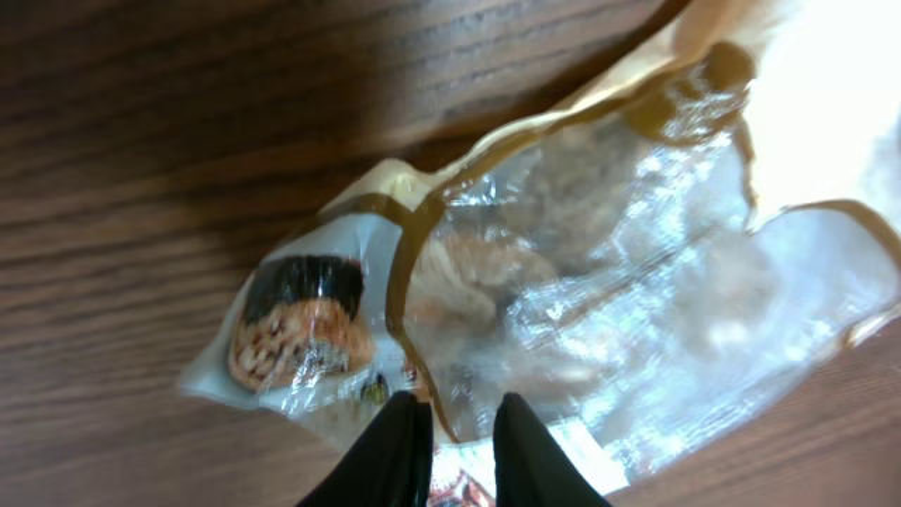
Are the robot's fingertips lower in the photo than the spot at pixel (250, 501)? No.
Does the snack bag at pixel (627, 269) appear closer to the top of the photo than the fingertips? Yes.
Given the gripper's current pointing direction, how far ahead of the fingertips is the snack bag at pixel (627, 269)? It's 4 cm.
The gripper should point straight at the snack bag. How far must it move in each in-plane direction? Slide 5 cm to the right and 1 cm up.
